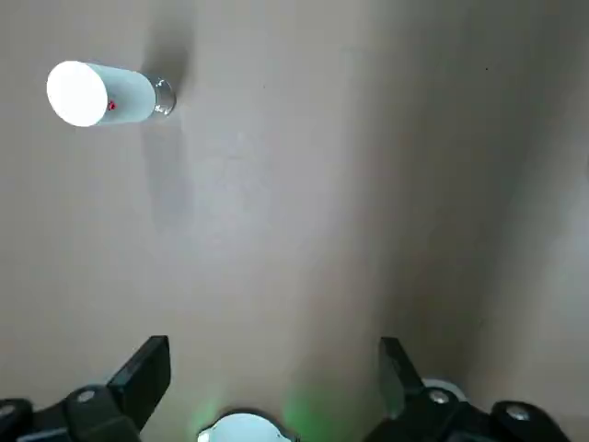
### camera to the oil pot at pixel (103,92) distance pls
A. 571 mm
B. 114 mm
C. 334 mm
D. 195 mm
C. 334 mm

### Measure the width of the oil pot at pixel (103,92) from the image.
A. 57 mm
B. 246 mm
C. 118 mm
A. 57 mm

